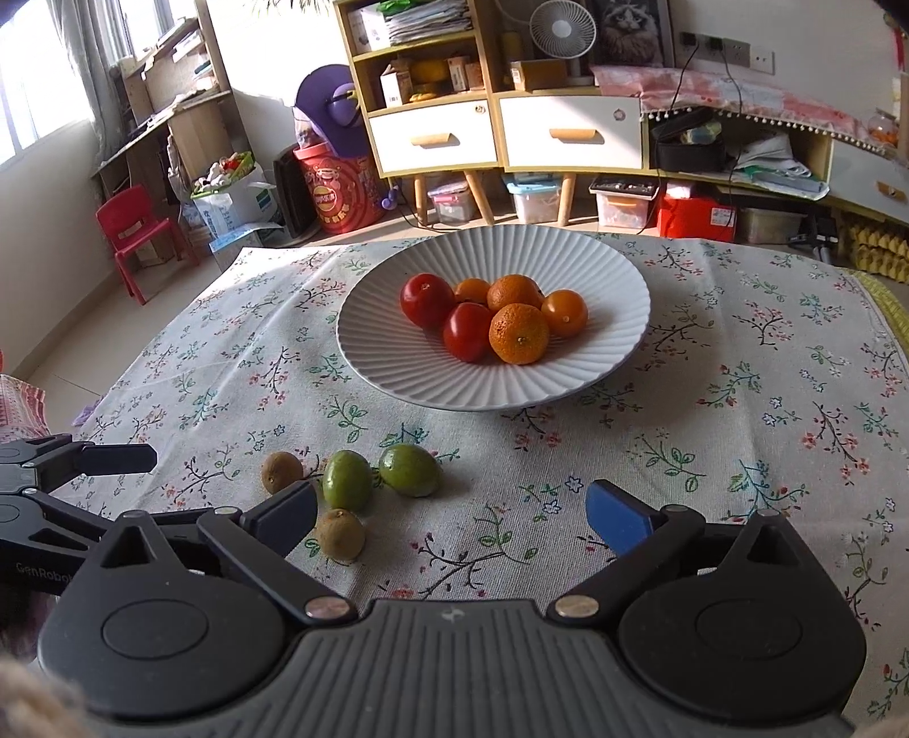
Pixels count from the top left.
Moving the center of a region of interest from the green fruit at [408, 470] over to the orange tomato at [563, 308], is the horizontal move to the left or right?
right
Which is horizontally closer to the image's left edge, the orange tomato at [563, 308] or the green fruit at [408, 470]?
the green fruit
If y counts upward from the bottom of the image, does min(y of the green fruit at [408, 470], y of the orange tomato at [563, 308]) equal the y of the green fruit at [408, 470]?
yes
